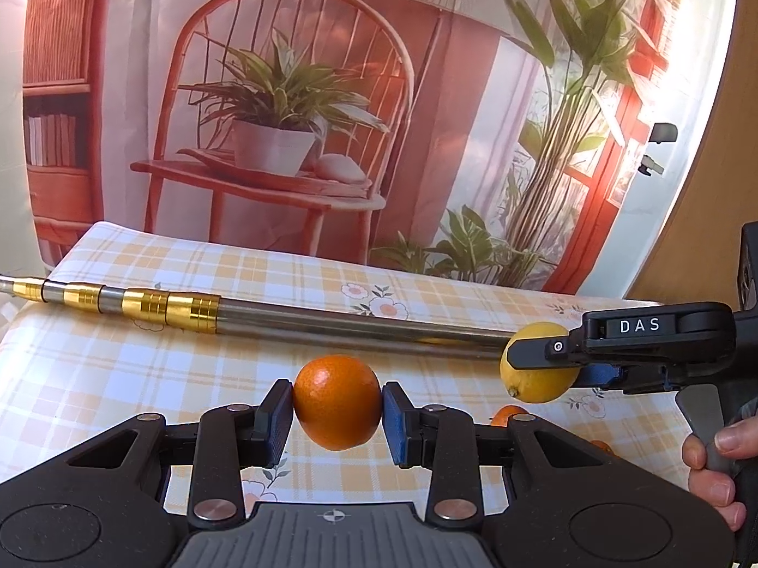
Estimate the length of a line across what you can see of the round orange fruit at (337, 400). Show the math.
True span ~ 3.5 cm
Endpoints: (337, 355), (337, 450)
Span in pixels = 450 - 355 = 95 px
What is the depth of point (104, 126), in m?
0.599
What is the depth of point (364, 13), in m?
0.519
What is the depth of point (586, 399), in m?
0.333
